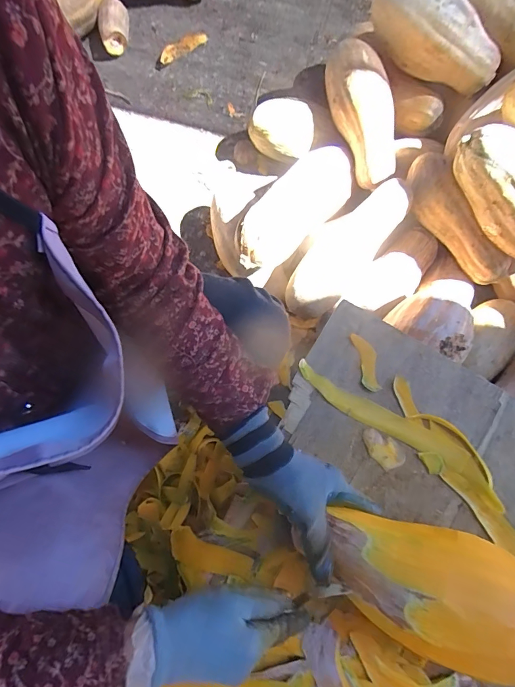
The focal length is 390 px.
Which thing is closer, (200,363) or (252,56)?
(200,363)

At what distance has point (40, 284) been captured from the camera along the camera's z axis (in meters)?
0.218

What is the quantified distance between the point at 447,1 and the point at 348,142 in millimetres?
244

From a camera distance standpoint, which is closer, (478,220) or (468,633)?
(468,633)

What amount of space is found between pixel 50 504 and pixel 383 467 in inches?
14.93

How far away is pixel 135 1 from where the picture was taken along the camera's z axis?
975 millimetres

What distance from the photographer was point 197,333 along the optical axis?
35.3cm

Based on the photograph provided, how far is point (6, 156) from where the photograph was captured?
0.567 ft

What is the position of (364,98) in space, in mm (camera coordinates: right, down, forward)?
(208, -471, 769)

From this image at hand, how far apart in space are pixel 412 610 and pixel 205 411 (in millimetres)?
248

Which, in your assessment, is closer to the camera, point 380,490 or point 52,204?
point 52,204

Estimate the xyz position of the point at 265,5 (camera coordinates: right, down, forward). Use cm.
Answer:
(2.0, -85.9, 102.8)

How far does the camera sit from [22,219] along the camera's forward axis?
0.622 feet

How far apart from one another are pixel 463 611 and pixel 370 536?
0.088m

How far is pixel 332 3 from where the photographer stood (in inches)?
38.49

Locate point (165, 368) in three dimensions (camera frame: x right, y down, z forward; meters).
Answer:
(-0.085, 0.025, 0.360)

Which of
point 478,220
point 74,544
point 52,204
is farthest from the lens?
point 478,220

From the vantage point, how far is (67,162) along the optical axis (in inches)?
7.68

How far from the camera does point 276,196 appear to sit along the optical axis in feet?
2.902

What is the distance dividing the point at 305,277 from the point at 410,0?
19.96 inches

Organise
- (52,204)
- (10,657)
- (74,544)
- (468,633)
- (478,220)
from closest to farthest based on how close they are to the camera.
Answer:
(52,204) → (10,657) → (468,633) → (74,544) → (478,220)

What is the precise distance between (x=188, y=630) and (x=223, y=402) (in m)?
0.184

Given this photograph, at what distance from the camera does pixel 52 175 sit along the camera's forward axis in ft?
0.646
